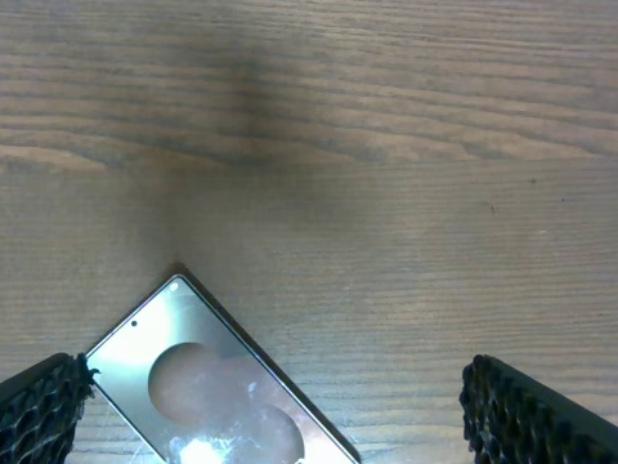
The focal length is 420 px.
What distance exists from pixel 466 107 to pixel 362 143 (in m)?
0.08

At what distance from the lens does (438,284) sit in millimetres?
280

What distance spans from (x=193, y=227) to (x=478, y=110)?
0.22 metres

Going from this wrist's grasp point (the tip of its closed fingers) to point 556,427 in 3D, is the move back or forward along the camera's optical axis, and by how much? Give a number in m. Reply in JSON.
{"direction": "back", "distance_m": 0.022}

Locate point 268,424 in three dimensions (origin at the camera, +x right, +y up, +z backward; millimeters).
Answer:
(-24, -113, -243)

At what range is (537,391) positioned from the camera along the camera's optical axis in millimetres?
80

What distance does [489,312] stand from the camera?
0.28 m

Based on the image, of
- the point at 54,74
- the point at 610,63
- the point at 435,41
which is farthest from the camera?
the point at 610,63

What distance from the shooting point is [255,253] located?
261 millimetres

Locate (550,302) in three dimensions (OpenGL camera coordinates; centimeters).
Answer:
(16.1, -4.7, -29.3)

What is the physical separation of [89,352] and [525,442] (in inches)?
8.80

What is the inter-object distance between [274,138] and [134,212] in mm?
101

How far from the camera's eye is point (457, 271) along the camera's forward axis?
0.930 ft

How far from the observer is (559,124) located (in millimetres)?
318

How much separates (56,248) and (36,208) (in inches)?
1.09

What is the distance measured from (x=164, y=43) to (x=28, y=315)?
0.19 metres

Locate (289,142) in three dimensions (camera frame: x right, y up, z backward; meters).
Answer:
(-0.014, 0.059, -0.277)

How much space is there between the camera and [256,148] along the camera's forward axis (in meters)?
0.27

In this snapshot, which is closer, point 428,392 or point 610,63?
point 428,392

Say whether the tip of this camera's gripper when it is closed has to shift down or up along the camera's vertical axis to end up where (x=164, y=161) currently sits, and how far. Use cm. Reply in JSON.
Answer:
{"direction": "up", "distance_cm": 7.8}

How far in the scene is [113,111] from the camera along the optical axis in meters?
0.26

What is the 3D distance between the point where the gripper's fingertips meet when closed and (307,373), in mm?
168

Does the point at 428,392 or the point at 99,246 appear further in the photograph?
the point at 428,392

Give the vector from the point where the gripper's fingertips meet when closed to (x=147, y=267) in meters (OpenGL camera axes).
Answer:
(-0.090, 0.012, -0.152)

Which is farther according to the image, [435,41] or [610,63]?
[610,63]

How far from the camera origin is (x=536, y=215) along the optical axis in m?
0.30

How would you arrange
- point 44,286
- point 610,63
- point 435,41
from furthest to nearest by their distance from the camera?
point 610,63 > point 435,41 > point 44,286
